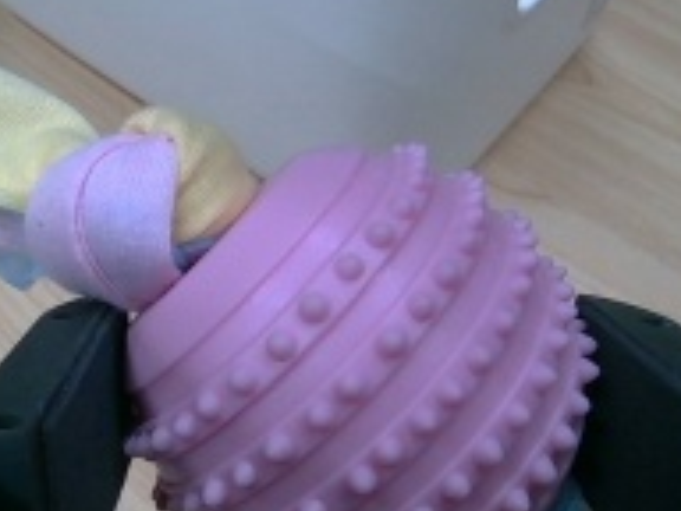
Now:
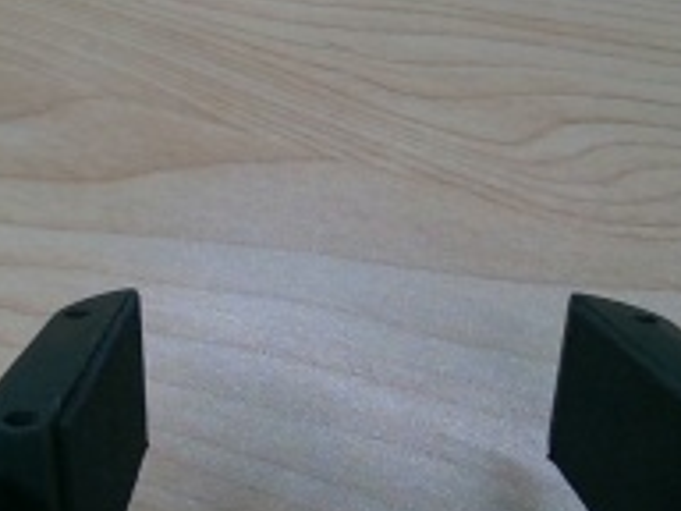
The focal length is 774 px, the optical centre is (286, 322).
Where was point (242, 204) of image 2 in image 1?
hidden
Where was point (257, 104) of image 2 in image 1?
hidden
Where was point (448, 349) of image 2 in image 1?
out of view
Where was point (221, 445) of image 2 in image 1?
out of view
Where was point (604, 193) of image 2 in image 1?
out of view
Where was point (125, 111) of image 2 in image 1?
hidden
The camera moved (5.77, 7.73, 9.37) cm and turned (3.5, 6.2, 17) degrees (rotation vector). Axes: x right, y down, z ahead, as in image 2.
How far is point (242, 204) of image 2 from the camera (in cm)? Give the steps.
In image 1: hidden, so can't triangulate
Depth ≈ 14.8 cm
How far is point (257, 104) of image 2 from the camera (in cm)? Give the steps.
In image 1: hidden, so can't triangulate
Depth ≈ 16.1 cm
